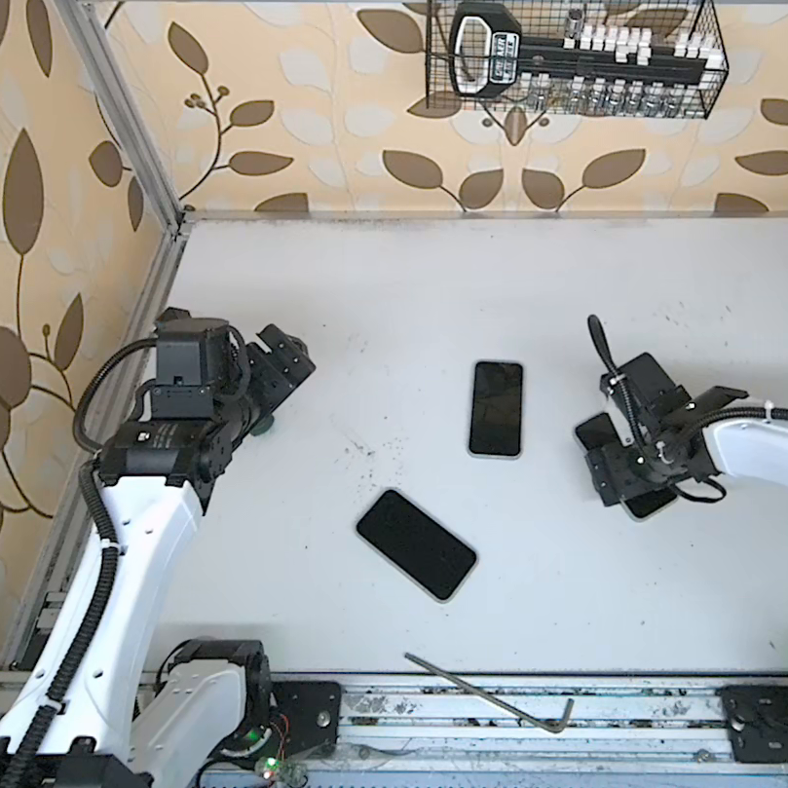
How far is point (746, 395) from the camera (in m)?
0.672
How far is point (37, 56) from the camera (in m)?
0.906
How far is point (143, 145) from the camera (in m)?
1.139
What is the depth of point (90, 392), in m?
0.706
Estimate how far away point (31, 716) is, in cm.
40.4
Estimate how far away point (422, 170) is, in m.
1.187
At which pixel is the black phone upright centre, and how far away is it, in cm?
(496, 405), 98.7 cm
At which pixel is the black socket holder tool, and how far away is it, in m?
(599, 69), 0.846 m
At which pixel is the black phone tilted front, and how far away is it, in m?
(423, 547), 0.869 m
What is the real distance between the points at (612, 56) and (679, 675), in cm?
69.9
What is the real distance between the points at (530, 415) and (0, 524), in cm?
66.2
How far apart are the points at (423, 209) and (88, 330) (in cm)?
55.4
